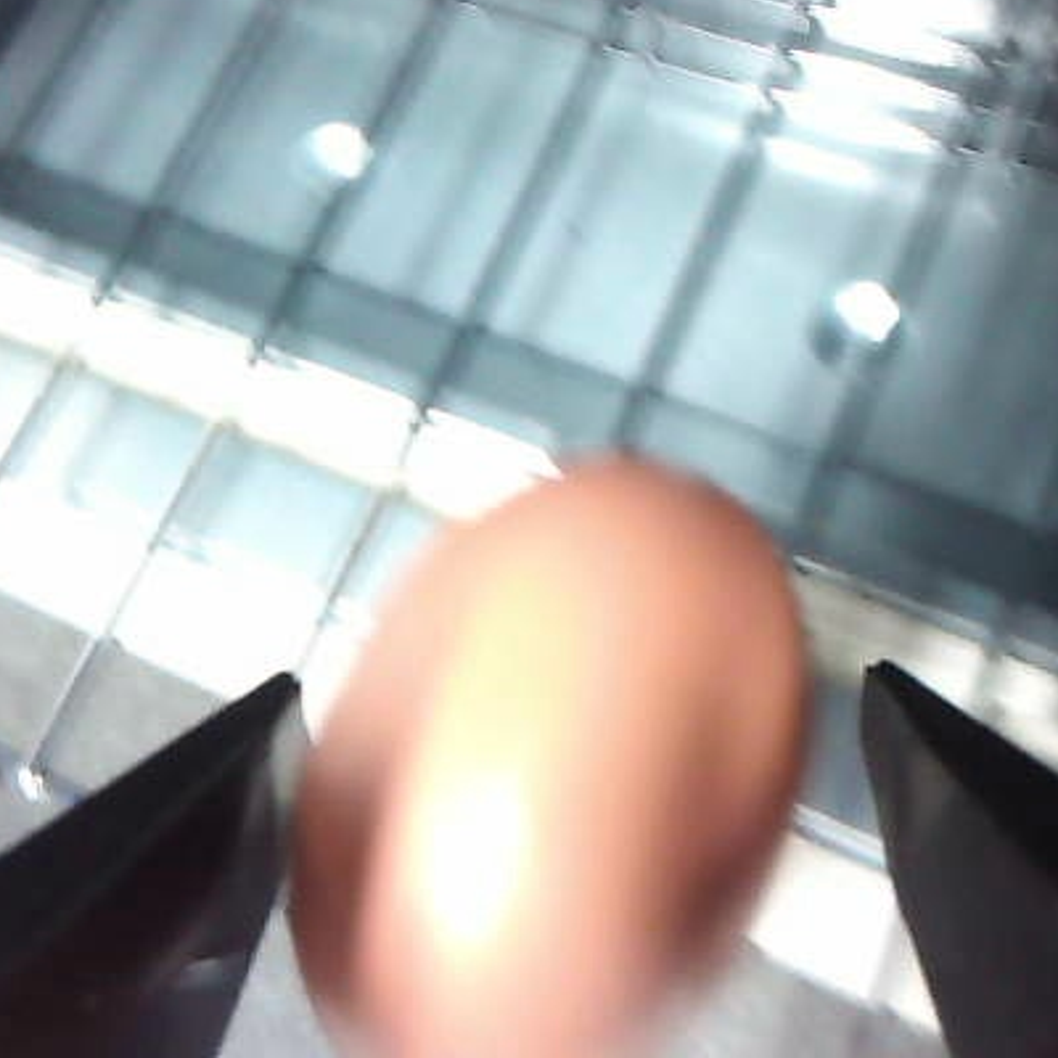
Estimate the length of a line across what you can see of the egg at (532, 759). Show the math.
Actual span ≈ 4.3 cm
Edge pixels: (319, 741), (795, 783)
Apparent span = sqrt((795 - 319)^2 + (783 - 741)^2) = 478 px
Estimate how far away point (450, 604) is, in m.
0.11
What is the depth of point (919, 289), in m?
0.21
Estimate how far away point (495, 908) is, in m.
0.09
